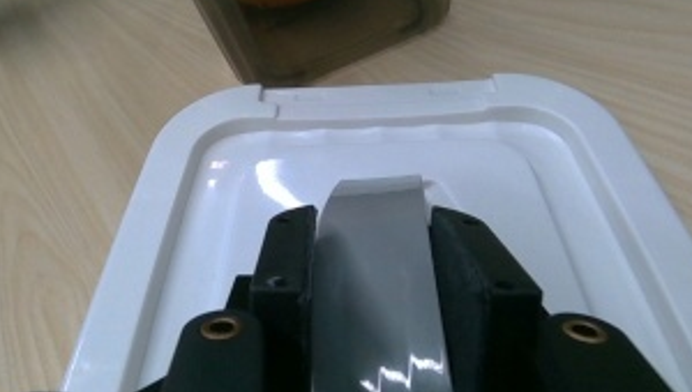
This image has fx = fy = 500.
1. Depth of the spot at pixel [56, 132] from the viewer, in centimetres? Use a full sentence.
The distance from the camera to the spot at pixel [56, 132] is 30.2 cm.
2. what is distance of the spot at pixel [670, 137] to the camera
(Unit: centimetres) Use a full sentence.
The spot at pixel [670, 137] is at a depth of 19.7 cm.
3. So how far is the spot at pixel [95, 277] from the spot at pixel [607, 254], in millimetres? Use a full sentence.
The spot at pixel [95, 277] and the spot at pixel [607, 254] sit about 198 mm from each other.
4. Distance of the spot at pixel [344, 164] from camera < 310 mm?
Yes.
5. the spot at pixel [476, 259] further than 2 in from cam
Yes.
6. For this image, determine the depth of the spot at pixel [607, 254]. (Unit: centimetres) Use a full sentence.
In this image, the depth of the spot at pixel [607, 254] is roughly 15.5 cm.
